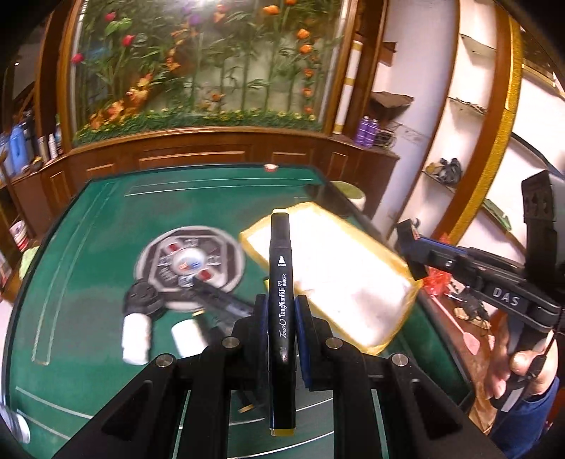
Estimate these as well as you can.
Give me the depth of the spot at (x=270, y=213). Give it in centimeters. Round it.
50 centimeters
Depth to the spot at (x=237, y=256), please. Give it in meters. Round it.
0.38 meters
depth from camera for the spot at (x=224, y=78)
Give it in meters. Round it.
1.00 meters
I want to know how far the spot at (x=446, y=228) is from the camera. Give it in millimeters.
1011 millimeters
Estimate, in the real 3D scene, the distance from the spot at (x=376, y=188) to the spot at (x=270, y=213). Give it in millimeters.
1408 millimeters
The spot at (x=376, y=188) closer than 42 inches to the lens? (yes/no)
no
